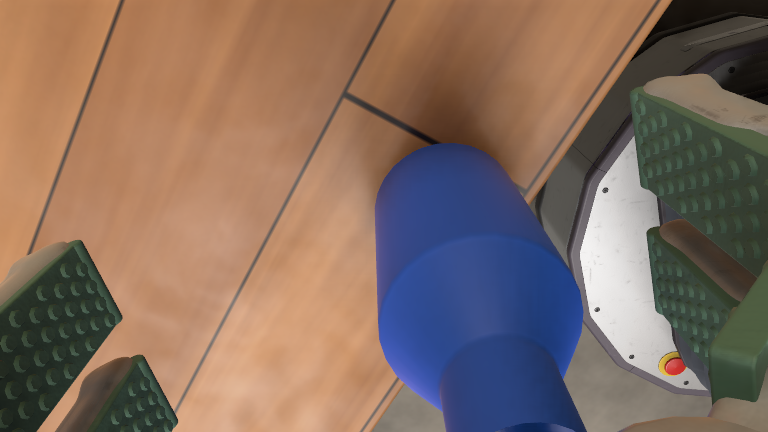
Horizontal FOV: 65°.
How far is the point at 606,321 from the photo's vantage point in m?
0.928

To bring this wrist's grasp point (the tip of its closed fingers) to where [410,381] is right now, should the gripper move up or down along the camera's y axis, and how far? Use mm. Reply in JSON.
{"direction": "down", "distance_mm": 31}

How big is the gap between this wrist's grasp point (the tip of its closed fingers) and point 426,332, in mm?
25

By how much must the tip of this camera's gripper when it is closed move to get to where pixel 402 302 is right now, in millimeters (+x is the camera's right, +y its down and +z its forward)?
(6, 10, 24)

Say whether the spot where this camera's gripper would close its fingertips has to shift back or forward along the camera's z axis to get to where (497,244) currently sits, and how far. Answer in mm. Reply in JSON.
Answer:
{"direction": "forward", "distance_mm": 21}

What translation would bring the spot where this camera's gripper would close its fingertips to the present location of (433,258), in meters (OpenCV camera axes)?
(0.014, -0.002, 0.023)

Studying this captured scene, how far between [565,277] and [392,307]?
45mm

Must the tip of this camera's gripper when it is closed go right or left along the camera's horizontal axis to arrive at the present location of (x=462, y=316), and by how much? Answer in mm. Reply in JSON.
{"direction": "right", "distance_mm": 20}

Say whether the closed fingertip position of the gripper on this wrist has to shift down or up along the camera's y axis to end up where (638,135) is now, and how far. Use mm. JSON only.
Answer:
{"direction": "up", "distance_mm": 28}

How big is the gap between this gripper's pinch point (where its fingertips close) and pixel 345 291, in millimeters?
123

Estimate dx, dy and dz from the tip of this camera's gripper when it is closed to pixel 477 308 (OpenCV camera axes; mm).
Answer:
(23, 9, 11)

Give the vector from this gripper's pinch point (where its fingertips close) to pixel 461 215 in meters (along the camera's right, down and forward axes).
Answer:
(0.023, -0.012, 0.035)

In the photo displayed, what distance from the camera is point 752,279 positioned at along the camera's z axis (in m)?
0.100

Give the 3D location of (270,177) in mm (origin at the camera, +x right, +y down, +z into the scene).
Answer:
(-43, -15, 229)

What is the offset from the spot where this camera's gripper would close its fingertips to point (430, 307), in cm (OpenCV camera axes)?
(1.3, 1.0, 1.7)

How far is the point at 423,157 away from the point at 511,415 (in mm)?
119

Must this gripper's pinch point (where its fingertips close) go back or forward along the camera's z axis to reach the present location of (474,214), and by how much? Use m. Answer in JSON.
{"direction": "forward", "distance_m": 0.035}

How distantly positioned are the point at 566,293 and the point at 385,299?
0.151ft

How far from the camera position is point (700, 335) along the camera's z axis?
4.30 inches

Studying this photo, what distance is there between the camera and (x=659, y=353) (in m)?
0.954
